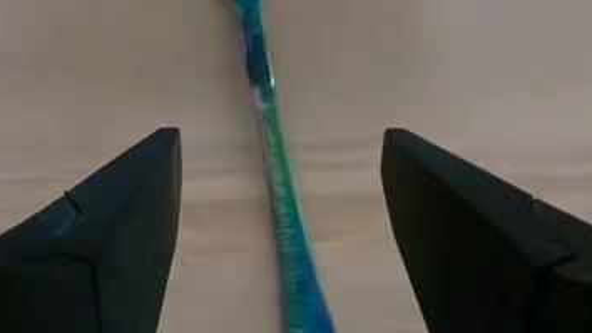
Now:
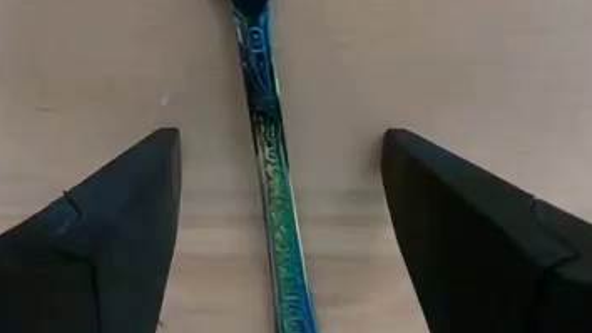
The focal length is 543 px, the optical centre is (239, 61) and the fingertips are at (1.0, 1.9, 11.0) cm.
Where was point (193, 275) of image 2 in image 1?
[209, 218]
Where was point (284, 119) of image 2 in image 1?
[277, 93]
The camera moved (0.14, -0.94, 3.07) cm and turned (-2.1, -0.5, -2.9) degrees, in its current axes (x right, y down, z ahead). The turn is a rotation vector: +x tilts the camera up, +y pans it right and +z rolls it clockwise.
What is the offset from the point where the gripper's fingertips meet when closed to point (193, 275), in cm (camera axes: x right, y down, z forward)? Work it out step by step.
Match in image 1: (209, 218)
Lens distortion: small
With the camera's turn undone = (209, 218) rotated by (2.1, 0.5, 2.9) degrees = (207, 195)
Disparity in y = 195 − 275 = -80 px
Pixels from centre = 195 − 61 = 134 px
Depth = (focal length × move down − pixels from centre × move ahead) ÷ disparity = (543 × (-0.94) − 134 × 3.07) ÷ (-80) = (-510.42 − 411.38) ÷ (-80) = -921.8 ÷ (-80) = 11.5 cm
Right of the camera = (x − centre x) × depth ÷ focal length = (193 − 239) × 11.5 ÷ 543 = -1.0 cm
Down from the camera = (y − centre y) × depth ÷ focal length = (275 − 61) × 11.5 ÷ 543 = 4.5 cm
From the fingertips = (right, down, depth) − fingertips = (-1.0, 4.5, 11.5) − (1.0, 1.9, 11.0) = (-2.0, 2.6, 0.5) cm
Is that point where the fingertips would close? no
